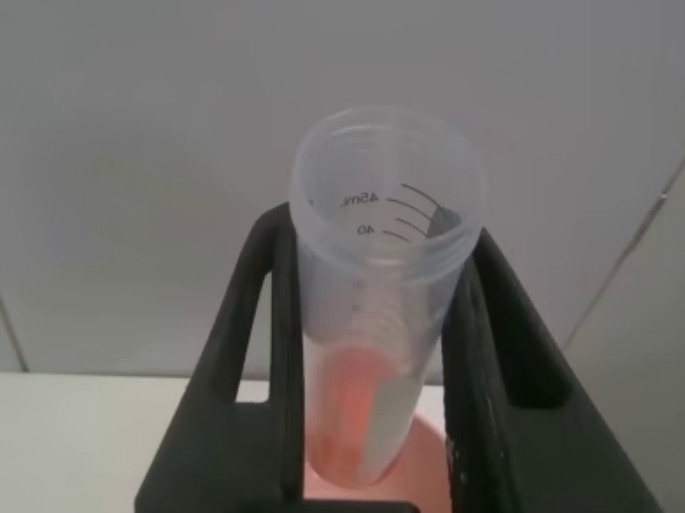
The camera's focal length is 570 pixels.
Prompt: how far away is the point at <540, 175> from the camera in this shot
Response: 0.329 m

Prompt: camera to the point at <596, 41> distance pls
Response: 0.277 m

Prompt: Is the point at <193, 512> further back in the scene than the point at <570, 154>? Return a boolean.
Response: false

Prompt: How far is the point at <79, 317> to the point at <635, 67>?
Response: 0.356 m

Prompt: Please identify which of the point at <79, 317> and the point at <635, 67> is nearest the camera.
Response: the point at <635, 67>

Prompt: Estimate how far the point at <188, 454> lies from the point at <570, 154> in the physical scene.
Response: 0.302 m

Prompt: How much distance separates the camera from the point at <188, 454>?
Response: 0.071 m

